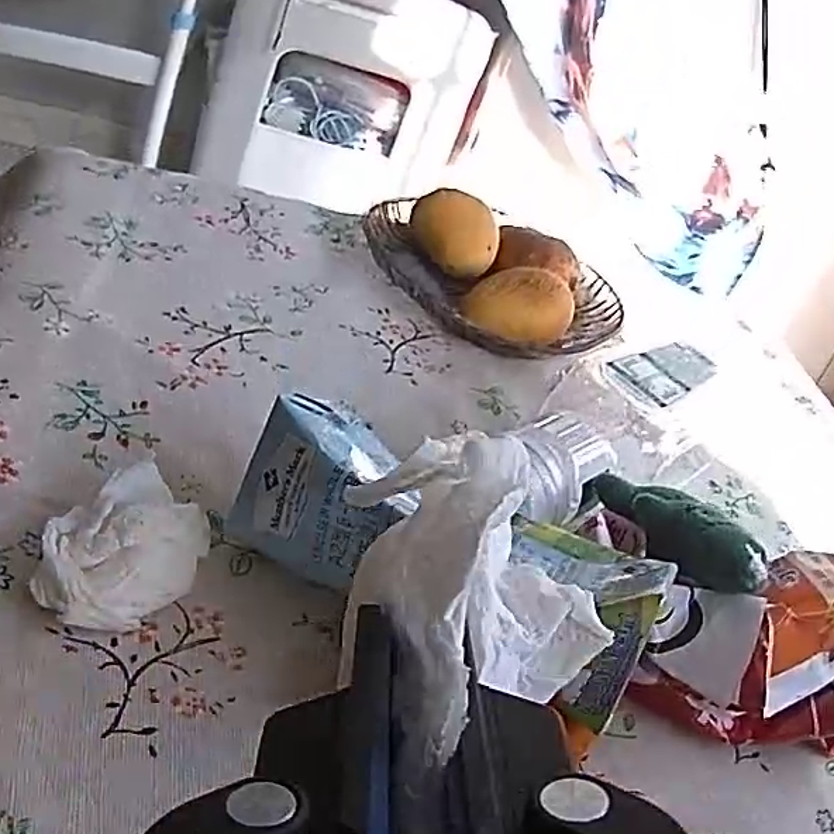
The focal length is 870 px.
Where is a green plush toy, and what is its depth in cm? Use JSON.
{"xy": [683, 530], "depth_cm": 26.1}
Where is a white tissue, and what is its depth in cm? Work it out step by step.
Position in the image: (120, 555)
Edge pixels: (83, 506), (157, 609)
Span in the image = √((157 - 83)² + (609 - 506)²) = 127 px
Actual span ≈ 3.5 cm
Depth = focal length · actual span / span in the image = 870 · 3.5 / 127 = 24.0 cm
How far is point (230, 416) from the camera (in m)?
0.315
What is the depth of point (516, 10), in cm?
105.7
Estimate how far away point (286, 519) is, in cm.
24.1
